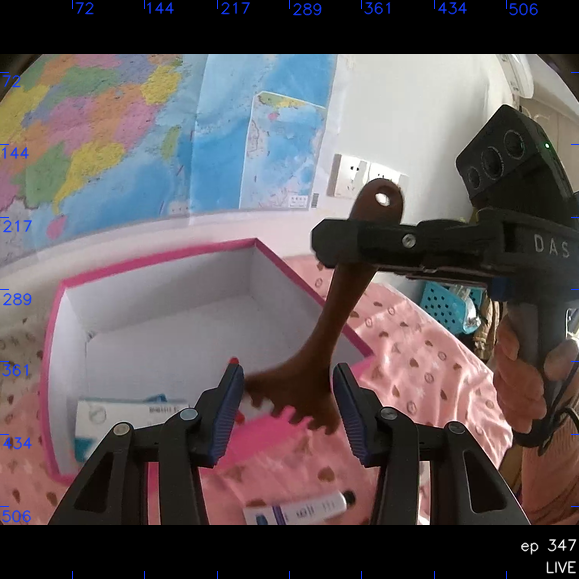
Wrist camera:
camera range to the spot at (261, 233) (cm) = 39
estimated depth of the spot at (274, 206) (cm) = 37
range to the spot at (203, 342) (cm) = 30
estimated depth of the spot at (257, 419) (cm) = 13
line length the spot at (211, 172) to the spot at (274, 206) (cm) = 12
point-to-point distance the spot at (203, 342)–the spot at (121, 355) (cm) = 12
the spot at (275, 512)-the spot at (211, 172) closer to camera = spot at (275, 512)
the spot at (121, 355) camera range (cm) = 25
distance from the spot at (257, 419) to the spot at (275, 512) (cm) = 11
